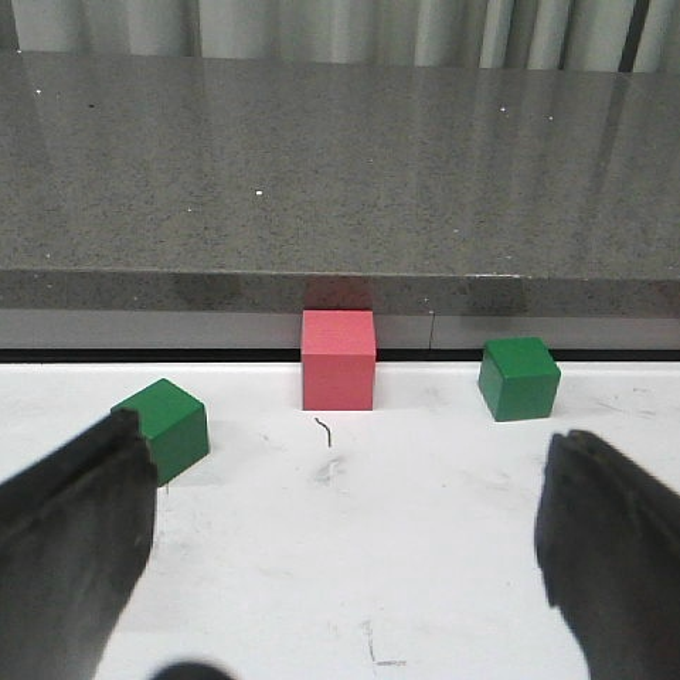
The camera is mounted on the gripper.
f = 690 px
If the pink cube near (337,339) and the green cube near (520,374) got mixed up and traded places, where would the green cube near (520,374) sit relative to the pink cube near (337,339) afterward, left or right?
left
Suppose the pink cube near (337,339) leans over sideways onto the green cube near (520,374). Which side of the pink cube near (337,339) should be propped, right or left, camera's view?
right
